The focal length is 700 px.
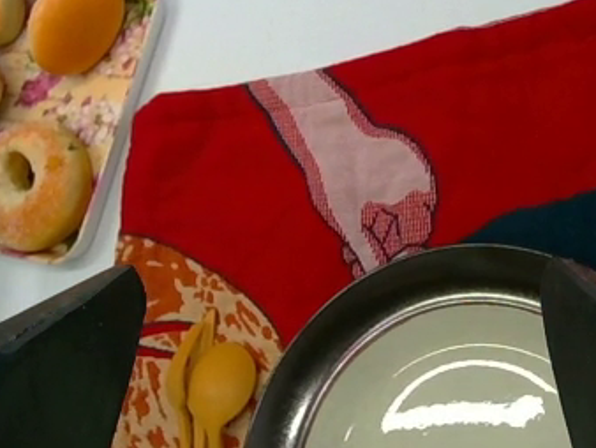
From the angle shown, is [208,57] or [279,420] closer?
[279,420]

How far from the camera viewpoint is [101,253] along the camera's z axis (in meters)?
0.475

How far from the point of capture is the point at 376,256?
361mm

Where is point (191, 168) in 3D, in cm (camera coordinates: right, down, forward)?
(-6.5, -3.5, 44.1)

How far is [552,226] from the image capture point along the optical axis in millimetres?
314

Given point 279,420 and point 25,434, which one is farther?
point 279,420

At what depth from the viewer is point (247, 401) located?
0.370 m

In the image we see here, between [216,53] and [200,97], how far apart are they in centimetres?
4.2

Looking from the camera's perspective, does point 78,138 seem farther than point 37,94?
No

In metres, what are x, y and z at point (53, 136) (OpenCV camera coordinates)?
(-0.165, -0.060, 0.487)

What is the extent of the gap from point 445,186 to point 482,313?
7.1 centimetres

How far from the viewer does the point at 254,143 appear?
420 millimetres

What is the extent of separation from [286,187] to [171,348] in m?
0.115

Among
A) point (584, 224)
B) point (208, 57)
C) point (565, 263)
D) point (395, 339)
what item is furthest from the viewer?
point (208, 57)

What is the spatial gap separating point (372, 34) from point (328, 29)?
33 mm

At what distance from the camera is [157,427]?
0.406 meters

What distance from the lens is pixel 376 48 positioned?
401 millimetres

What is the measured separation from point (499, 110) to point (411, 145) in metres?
0.050

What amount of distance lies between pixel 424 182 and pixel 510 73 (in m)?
0.071

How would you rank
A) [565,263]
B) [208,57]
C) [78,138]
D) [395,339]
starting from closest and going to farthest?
[565,263] → [395,339] → [208,57] → [78,138]

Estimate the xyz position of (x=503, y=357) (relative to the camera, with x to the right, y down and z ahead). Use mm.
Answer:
(91, 59, 305)

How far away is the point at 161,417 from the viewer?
0.406 metres

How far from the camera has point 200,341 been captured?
0.403 meters
